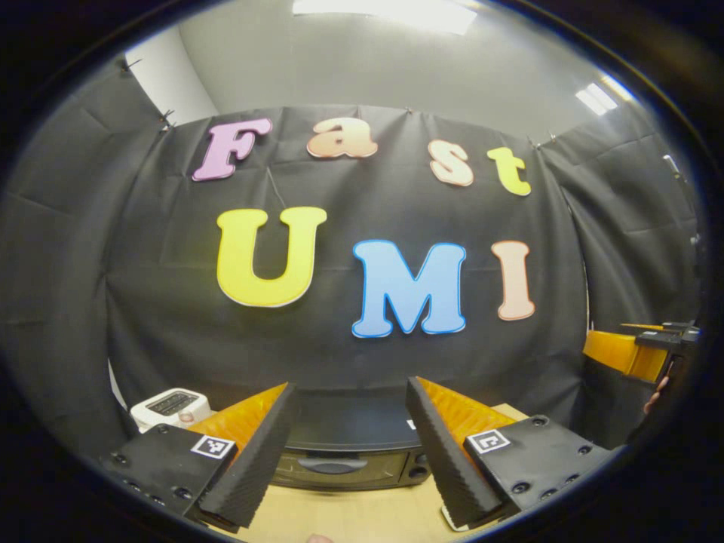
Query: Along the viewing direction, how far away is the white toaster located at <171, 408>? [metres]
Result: 0.35 metres
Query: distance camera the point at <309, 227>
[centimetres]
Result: 70 centimetres
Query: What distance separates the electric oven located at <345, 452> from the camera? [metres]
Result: 0.31 metres
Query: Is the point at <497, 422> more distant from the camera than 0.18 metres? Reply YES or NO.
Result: NO
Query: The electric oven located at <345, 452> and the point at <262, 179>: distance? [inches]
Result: 36 inches
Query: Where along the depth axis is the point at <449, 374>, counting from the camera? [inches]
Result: 28 inches
